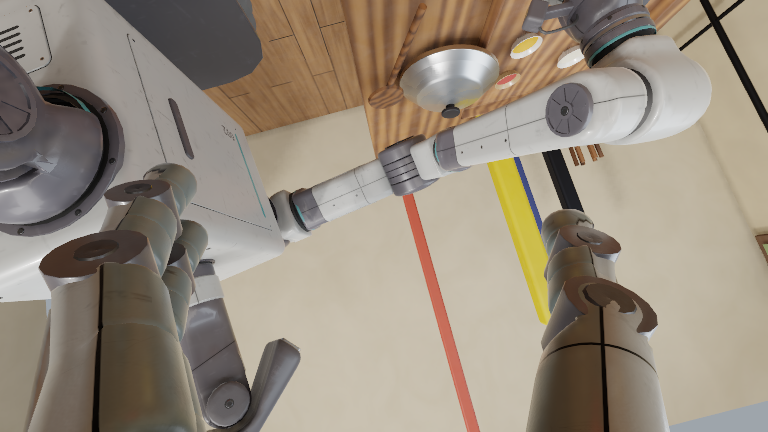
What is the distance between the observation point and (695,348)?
2.142 metres

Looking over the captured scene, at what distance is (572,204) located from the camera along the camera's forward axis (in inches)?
53.14

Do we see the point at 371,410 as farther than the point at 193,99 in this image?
Yes

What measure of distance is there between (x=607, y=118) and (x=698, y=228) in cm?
284.9

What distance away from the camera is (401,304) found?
2293 millimetres

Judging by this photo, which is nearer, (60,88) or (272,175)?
(60,88)

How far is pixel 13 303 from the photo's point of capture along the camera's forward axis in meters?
2.422

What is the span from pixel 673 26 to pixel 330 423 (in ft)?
12.372

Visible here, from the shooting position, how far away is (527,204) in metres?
1.286

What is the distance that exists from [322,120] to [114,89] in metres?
2.381

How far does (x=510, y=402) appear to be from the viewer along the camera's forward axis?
2145 millimetres

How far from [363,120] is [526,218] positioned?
5.430ft

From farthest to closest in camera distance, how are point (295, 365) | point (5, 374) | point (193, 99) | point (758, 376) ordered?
point (5, 374)
point (758, 376)
point (193, 99)
point (295, 365)

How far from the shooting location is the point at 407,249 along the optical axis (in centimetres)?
235.9

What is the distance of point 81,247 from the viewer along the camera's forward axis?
6.6 centimetres

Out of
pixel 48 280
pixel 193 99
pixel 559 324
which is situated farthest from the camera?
pixel 193 99

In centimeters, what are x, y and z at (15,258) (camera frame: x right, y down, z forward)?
(-29.3, 3.4, 25.8)

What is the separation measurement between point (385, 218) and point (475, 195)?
688mm

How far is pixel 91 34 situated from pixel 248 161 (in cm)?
29.2

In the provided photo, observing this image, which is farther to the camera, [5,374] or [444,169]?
[5,374]

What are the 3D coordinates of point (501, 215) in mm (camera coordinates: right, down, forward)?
(857, -4, 2365)

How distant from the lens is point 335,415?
86.16 inches

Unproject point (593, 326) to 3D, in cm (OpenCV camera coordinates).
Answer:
(4.5, 2.4, 7.0)
